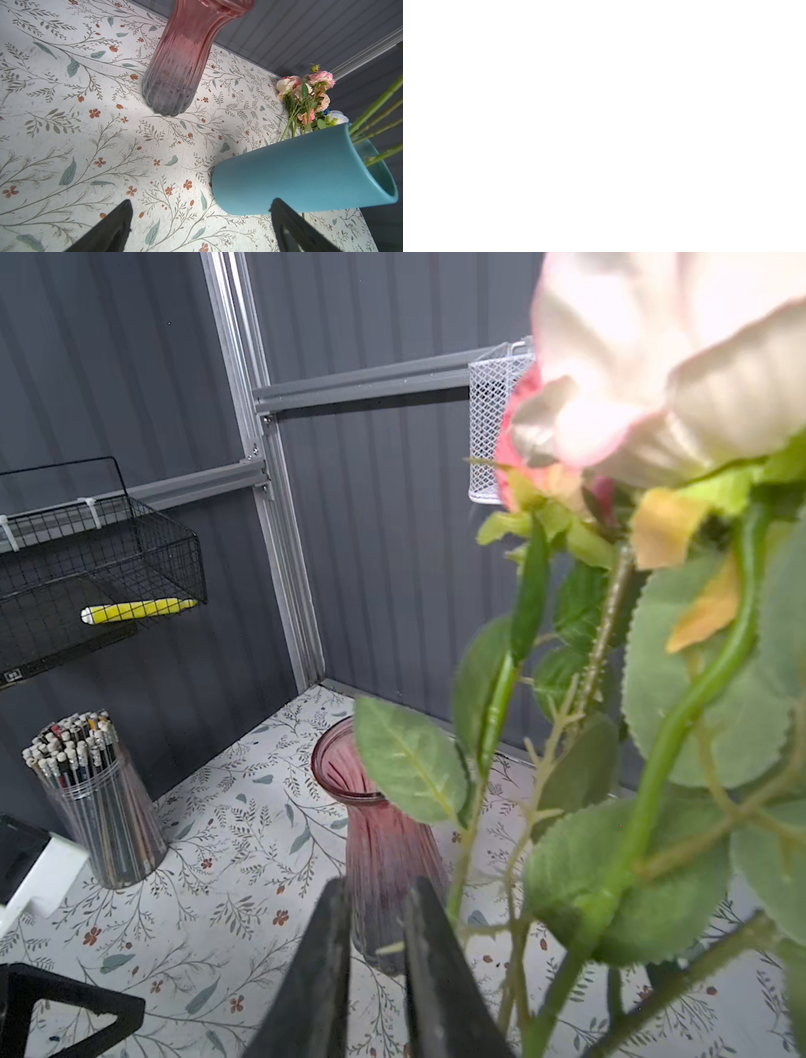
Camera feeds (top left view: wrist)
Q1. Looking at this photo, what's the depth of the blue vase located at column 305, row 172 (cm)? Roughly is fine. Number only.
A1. 14

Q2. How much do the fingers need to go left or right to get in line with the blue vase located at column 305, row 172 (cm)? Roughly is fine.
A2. 10 to the right

